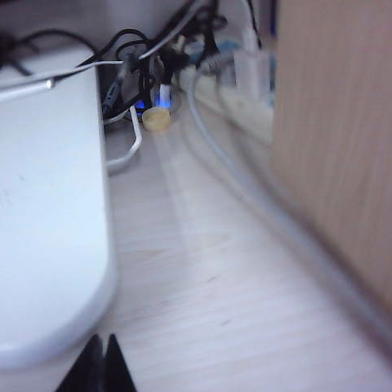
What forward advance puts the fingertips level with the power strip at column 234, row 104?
0.310m
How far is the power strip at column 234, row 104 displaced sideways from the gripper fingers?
right 0.098m
